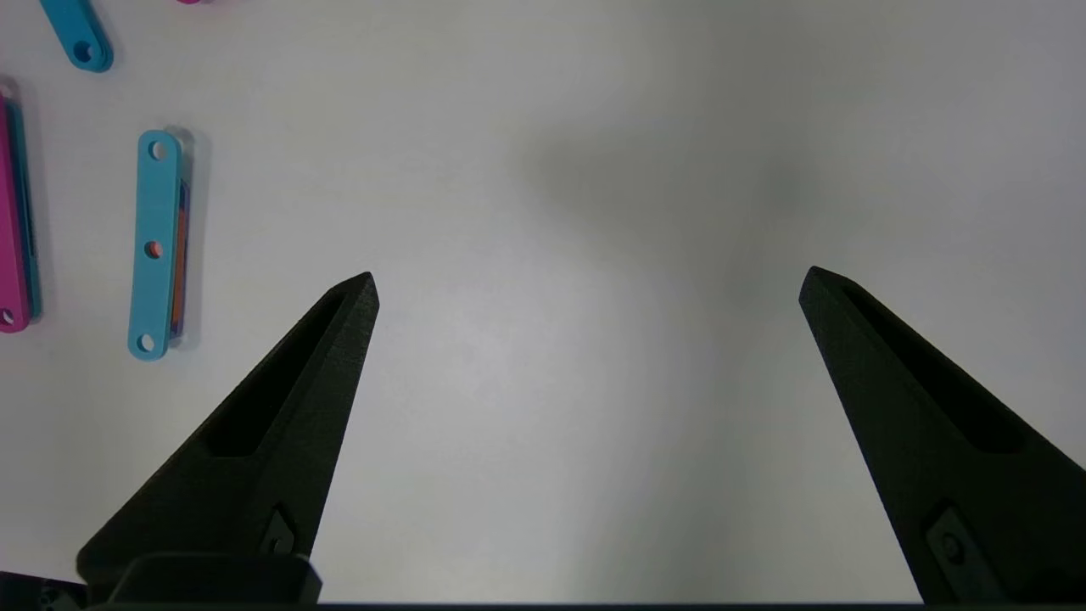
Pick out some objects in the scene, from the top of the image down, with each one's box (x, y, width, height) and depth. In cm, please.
pink plastic strip: [0, 111, 31, 222]; 29.3 cm
blue plastic strip: [128, 130, 54, 231]; 27.4 cm

